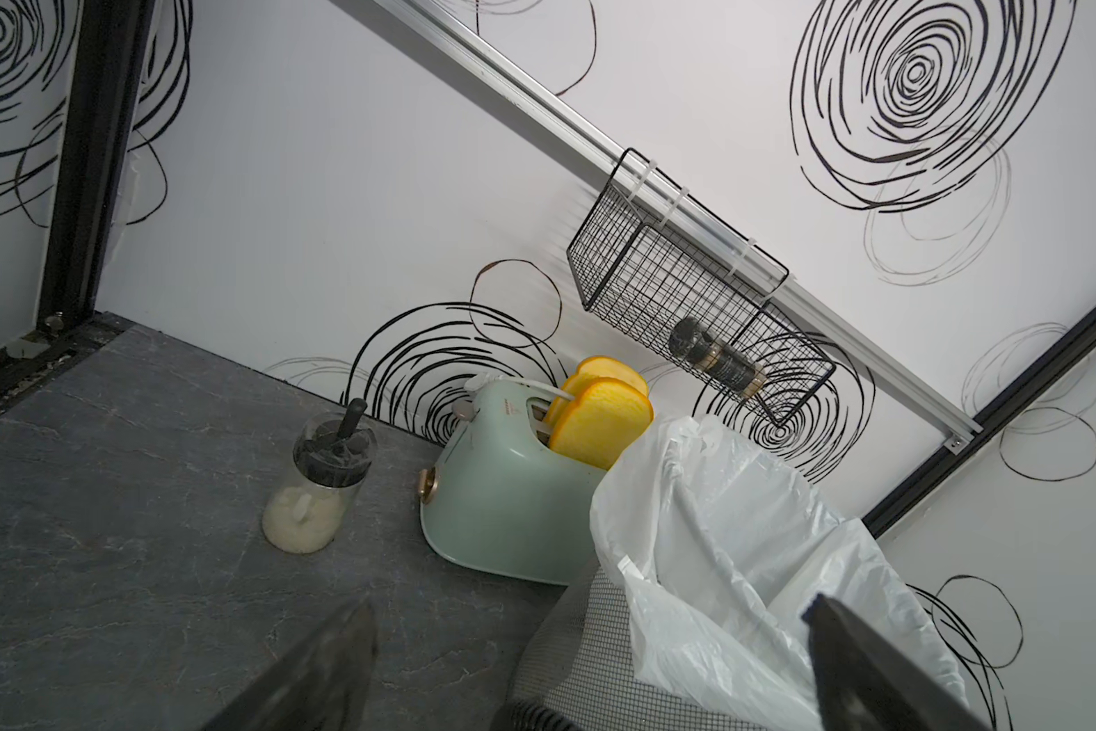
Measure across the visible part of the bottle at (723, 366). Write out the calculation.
Physical span ≈ 11.1 cm
Edge pixels: (673, 329), (756, 391)
Span in the image = √((756 - 673)² + (391 - 329)²) = 104 px
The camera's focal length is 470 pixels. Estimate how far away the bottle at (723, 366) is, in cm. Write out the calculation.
Depth = focal length · physical span / span in the image = 470 · 11.1 / 104 = 50.2 cm
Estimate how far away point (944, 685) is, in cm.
33.1
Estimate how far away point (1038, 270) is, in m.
0.684
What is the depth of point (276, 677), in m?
0.070
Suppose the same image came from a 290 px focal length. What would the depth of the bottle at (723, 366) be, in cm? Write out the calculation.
Depth = focal length · physical span / span in the image = 290 · 11.1 / 104 = 31.0 cm
